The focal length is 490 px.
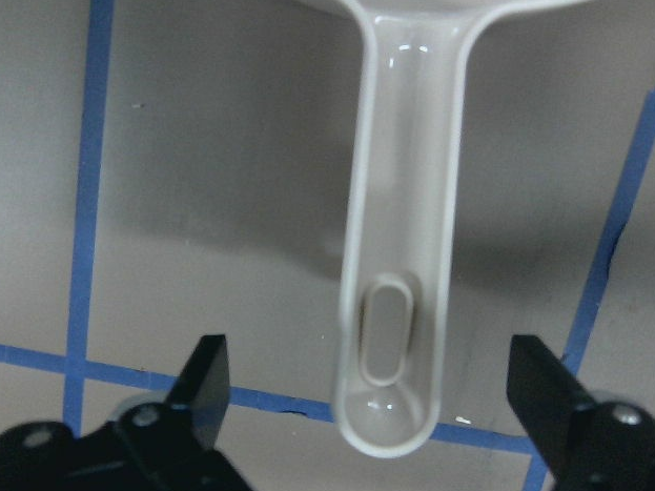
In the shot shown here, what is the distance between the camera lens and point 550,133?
0.692ft

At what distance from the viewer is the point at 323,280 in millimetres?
221

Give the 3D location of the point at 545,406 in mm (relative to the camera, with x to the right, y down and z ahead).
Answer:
(54, 40, 121)

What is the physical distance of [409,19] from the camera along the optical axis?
0.669ft

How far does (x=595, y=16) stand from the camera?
0.203 metres

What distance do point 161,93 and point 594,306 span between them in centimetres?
21.6

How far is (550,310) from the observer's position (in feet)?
0.731

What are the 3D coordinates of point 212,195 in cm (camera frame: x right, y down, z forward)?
(-5.1, -2.3, 21.7)

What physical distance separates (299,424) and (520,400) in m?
0.124

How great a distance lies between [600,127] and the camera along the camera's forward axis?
0.210 m

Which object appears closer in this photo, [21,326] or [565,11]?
[565,11]

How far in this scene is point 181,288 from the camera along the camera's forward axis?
22.3 cm

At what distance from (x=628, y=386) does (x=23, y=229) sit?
0.288 meters

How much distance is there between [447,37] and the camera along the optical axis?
20.5 centimetres

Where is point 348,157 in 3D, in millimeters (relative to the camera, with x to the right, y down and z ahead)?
(9, -39, 214)

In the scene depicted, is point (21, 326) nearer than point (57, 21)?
No

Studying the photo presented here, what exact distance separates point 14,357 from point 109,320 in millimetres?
52

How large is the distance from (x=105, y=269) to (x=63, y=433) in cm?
13.7

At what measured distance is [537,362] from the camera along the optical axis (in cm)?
12.6

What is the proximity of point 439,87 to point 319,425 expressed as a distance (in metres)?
0.164
